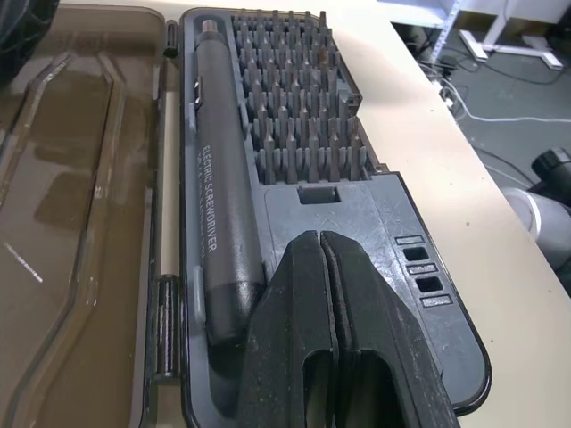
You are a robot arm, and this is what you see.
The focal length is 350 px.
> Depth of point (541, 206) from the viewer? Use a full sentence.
In camera coordinates, point (541, 206) has a depth of 12.0 in.
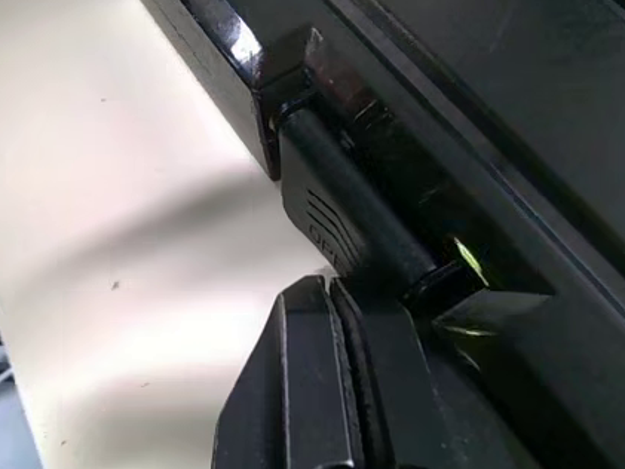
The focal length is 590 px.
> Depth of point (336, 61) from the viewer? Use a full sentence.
In camera coordinates, point (336, 61) has a depth of 3.4 in.
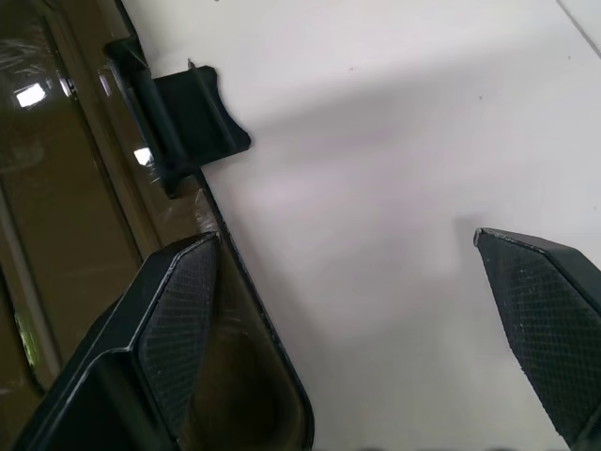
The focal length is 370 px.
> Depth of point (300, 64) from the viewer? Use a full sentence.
In camera coordinates, point (300, 64) has a depth of 4.9 in.
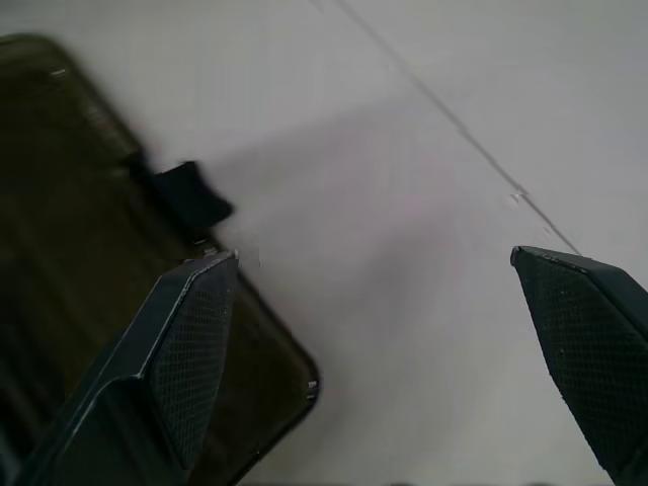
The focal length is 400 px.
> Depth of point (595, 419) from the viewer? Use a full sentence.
In camera coordinates, point (595, 419) has a depth of 2.8 in.
